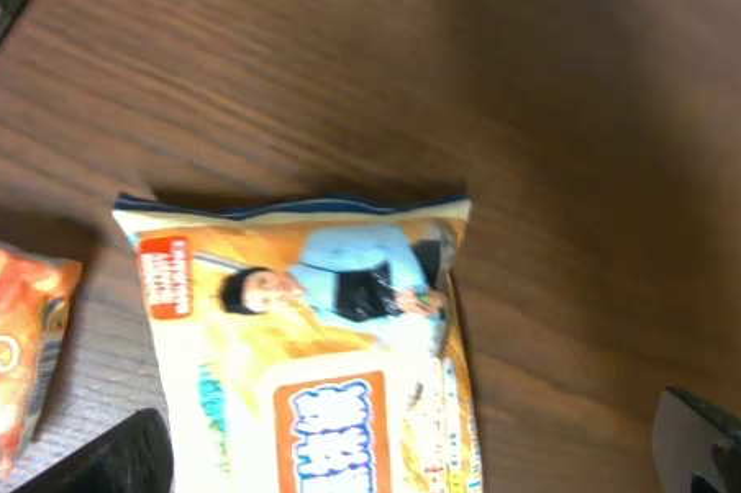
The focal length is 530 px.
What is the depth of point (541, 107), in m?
0.249
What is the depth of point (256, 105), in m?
0.214
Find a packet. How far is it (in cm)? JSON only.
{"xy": [299, 289], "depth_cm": 18.2}
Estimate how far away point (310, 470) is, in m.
0.185
